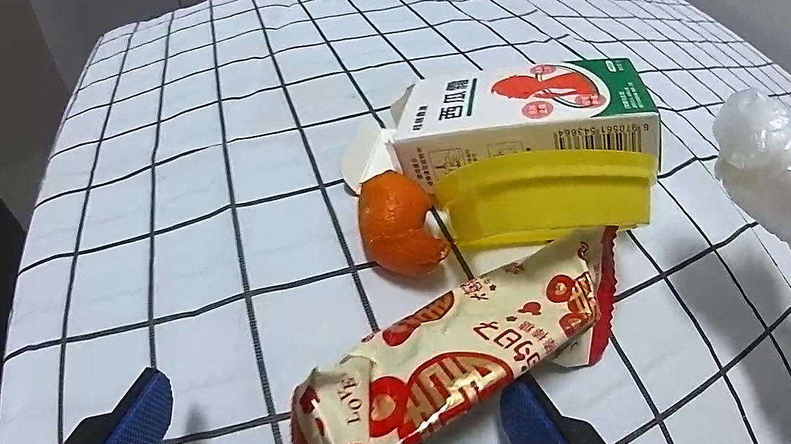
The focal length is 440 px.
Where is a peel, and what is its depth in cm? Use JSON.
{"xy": [399, 222], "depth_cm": 14.4}
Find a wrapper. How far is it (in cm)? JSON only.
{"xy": [447, 362], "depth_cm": 10.1}
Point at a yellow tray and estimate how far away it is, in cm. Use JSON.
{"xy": [547, 196], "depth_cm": 10.3}
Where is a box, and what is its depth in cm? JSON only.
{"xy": [532, 116], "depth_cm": 13.4}
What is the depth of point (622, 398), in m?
0.117
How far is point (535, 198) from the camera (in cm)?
10.4
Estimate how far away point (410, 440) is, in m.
0.091
